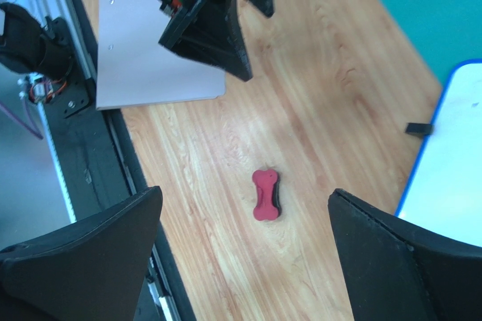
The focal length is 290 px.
- How much distance separates the camera from the red eraser near (264,177) (cm)?
- Around 42.1 centimeters.
- how far away is the whiteboard near (467,201) from the camera in this shot
Use cm.
- I'd estimate 32.8 centimeters.
- The red eraser near (264,177) sits on which side of the fingers, left or right?
- Pretty sure it's right.
- is the whiteboard near (467,201) left of the jaws
Return a boolean.
- false
